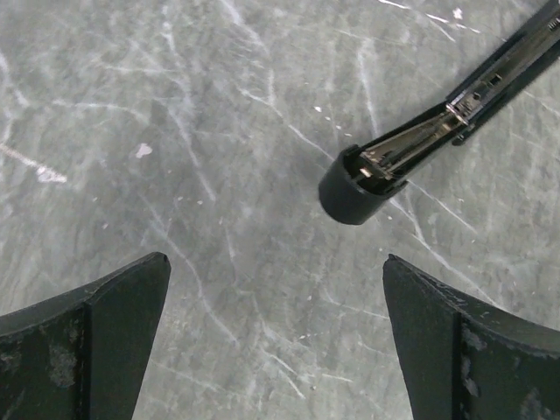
### How far off is the spot at (277,59) from whoever took this picture? Measure in m.
0.29m.

### What distance is the spot at (228,293) from the camera at? Measure in m.
0.27m.

### Order the spot at (11,360) and the spot at (426,360) by distance to the camera: which is closest?
The spot at (11,360).

### Give me the range from the camera to the spot at (123,118). Measure in m.
0.30m.

